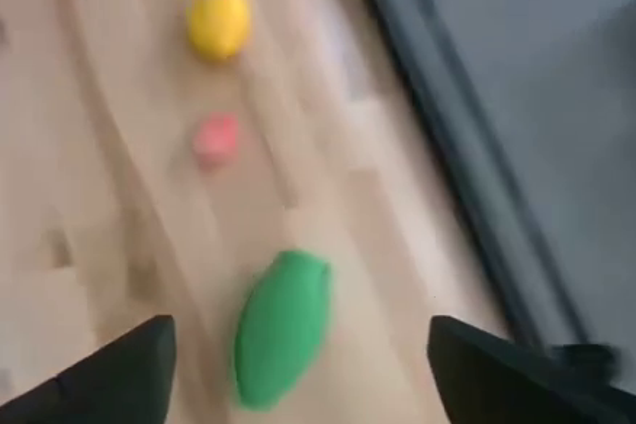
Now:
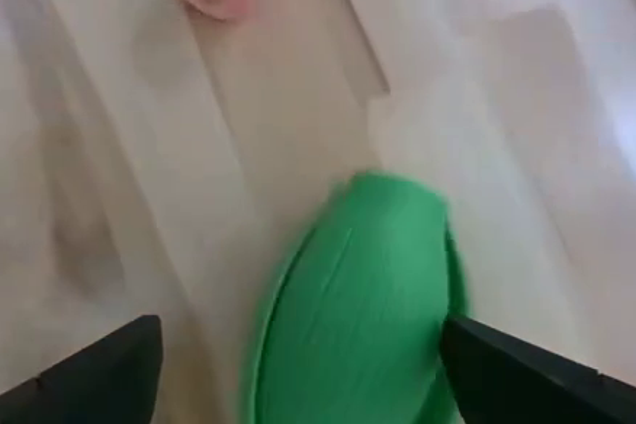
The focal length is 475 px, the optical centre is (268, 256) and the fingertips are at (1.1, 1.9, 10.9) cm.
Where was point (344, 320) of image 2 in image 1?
[283, 328]
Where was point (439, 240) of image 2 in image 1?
[325, 286]
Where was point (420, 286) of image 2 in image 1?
[318, 312]
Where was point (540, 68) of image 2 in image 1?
[368, 197]
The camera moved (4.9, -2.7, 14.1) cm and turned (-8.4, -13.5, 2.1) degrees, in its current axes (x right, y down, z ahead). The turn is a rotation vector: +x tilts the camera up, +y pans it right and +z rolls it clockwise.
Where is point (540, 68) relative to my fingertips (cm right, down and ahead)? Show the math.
Match in image 1: (368, 197)
Lens distortion: too large to triangulate
Estimated depth ≈ 17.3 cm
Right of the camera ≈ 10.1 cm
Down from the camera ≈ -6.9 cm
Offset = (right, down, depth) - fingertips = (10.1, -6.9, 17.3) - (1.1, 1.9, 10.9) = (9.0, -8.8, 6.4) cm
Between the fingers? no
